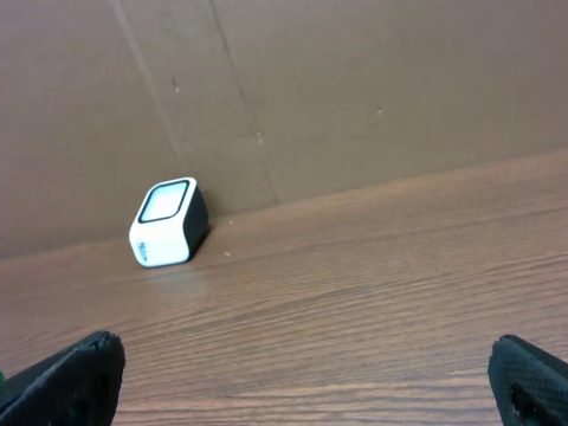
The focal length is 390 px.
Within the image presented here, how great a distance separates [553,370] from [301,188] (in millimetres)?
579

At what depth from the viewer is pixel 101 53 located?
23.68 inches

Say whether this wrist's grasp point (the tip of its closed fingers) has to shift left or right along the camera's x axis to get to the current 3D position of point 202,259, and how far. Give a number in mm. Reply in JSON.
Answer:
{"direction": "left", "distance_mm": 121}

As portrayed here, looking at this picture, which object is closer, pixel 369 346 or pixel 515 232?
pixel 369 346

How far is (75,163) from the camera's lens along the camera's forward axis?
708 millimetres

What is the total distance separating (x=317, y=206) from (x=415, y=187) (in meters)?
0.152

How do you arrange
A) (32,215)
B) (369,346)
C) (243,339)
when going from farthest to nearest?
(32,215)
(243,339)
(369,346)

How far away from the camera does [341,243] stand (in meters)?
0.488

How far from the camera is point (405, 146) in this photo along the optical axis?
57.8 cm

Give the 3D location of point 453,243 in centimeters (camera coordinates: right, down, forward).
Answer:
(18.9, 3.4, 41.4)

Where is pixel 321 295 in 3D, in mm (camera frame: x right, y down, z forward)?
(40, 87, 407)

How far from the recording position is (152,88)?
61.0 centimetres

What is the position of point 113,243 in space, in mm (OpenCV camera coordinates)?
(-311, 55, 723)

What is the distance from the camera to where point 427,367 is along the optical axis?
0.287 meters

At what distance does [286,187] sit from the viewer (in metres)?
0.647

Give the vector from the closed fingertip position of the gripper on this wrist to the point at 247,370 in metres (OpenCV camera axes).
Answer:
(-0.037, 0.106, 0.248)

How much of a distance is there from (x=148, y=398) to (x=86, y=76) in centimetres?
50.6

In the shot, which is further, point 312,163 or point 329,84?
point 312,163

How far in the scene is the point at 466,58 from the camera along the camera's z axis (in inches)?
20.02

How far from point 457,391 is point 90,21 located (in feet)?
2.164

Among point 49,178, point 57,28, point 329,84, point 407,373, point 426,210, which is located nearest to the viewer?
point 407,373

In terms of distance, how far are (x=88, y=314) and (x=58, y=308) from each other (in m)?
0.071

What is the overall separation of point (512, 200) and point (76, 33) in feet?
2.171

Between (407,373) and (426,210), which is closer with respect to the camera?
(407,373)

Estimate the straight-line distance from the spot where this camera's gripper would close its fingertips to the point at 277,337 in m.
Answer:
0.286

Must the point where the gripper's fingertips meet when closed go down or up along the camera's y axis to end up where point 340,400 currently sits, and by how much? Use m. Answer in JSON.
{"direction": "down", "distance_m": 0.107}

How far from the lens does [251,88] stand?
582 mm
